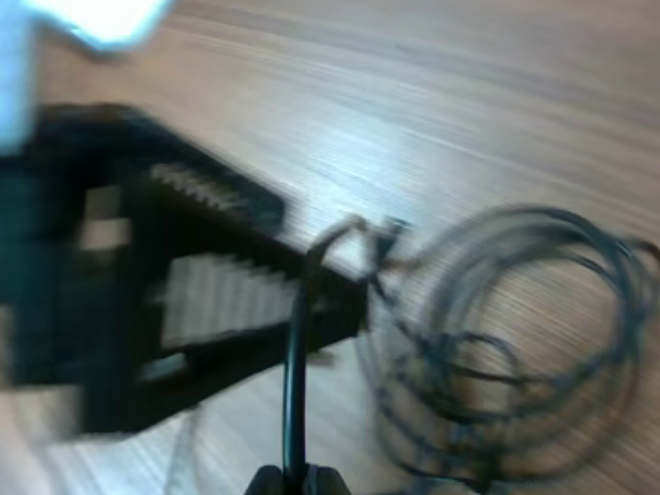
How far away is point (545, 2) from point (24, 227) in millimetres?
352

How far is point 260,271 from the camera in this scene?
0.500 ft

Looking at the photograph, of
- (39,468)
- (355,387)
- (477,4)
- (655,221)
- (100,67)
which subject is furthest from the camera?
(100,67)

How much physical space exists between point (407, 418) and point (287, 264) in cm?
20.3

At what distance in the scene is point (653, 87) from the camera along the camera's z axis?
1.097ft

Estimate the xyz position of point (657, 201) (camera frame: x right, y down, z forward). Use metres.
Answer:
(0.167, -0.023, 0.314)

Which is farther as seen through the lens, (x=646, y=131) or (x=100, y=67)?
(x=100, y=67)

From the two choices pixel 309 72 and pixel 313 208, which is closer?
pixel 313 208

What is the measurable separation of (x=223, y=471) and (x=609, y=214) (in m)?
0.271

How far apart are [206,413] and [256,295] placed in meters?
0.261

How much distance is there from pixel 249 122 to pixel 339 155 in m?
0.089

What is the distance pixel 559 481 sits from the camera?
0.289 metres

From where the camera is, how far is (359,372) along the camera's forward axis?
0.351 m

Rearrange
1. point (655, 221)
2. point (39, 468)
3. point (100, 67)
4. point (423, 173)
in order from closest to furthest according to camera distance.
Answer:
point (655, 221) → point (423, 173) → point (39, 468) → point (100, 67)

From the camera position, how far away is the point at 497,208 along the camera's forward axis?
34.9 centimetres

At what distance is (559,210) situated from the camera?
334 millimetres

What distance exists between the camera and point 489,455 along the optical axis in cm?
30.6

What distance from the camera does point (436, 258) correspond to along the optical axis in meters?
0.355

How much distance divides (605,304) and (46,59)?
576 mm

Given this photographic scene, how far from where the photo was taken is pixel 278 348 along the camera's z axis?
0.166 meters

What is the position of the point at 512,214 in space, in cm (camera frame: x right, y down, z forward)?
(10.3, -1.8, 34.4)

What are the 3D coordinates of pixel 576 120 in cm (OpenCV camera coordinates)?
(13.9, -7.1, 34.7)

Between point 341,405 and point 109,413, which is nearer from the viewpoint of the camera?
point 109,413
